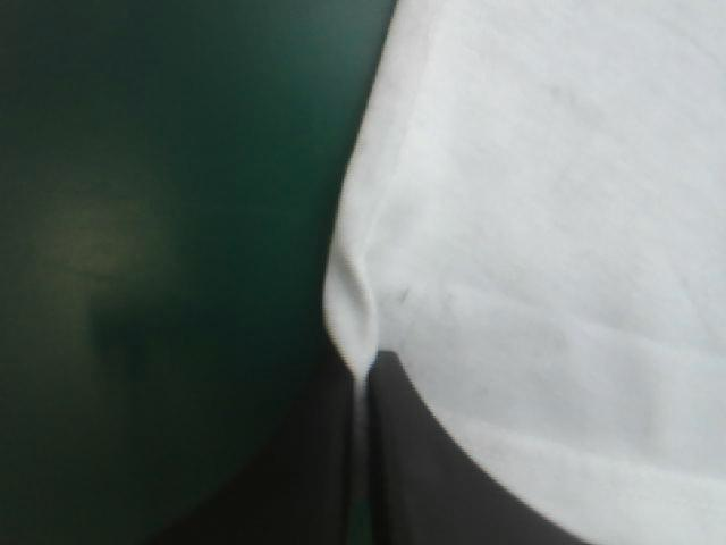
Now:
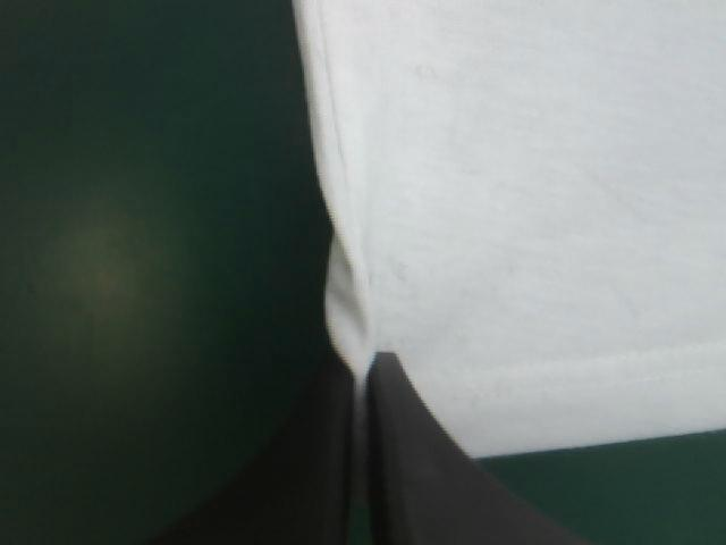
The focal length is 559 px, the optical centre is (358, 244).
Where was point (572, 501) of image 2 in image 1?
out of view
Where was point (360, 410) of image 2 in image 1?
on the gripper
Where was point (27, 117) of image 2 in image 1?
[150, 482]
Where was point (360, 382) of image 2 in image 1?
on the gripper
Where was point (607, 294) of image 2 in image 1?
out of view
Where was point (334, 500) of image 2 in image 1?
on the gripper
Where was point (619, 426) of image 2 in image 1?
out of view
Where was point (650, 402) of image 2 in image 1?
out of view
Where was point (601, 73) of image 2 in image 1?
out of view
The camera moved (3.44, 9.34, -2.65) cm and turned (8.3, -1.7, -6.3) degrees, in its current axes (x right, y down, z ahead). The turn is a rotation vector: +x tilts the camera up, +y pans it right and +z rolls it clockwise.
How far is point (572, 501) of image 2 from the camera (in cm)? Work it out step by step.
Same point in image 1: out of view, so can't triangulate
Depth by eye ≈ 15.4 cm
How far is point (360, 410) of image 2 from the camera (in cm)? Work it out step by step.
Same point in image 1: it moves with the camera, so can't triangulate
Depth by eye ≈ 10.9 cm
